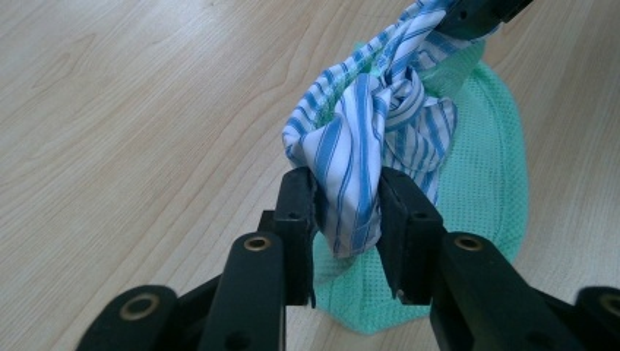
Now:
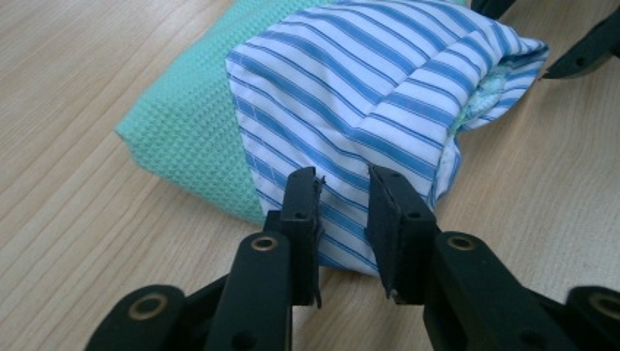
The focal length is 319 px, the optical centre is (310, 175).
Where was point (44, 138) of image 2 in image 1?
[138, 227]
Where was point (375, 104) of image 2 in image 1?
hidden
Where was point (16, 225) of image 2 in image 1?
hidden
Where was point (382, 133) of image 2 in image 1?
hidden
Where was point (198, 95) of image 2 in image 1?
hidden
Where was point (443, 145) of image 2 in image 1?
hidden
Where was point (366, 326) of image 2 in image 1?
out of view
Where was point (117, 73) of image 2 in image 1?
[195, 170]
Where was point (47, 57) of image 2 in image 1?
[135, 151]
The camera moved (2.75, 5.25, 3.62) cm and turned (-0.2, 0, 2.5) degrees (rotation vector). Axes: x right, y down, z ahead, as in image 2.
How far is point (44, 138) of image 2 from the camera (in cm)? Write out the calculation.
In image 1: (138, 227)
Lens distortion: small
Without the rotation = (138, 227) rotated by (0.2, 0, -2.5) degrees = (141, 233)
Shift in x = 141 - 44 = 97 px
Pixels from centre = 141 - 310 = -169 px
Depth = (focal length * move right - pixels from centre * move ahead) / shift = (319 * 2.75 - (-169) * 3.62) / 97 = (877.25 - (-611.78)) / 97 = 1489.03 / 97 = 15.4 cm
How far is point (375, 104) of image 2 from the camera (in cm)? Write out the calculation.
In image 1: hidden, so can't triangulate
Depth: about 9.8 cm
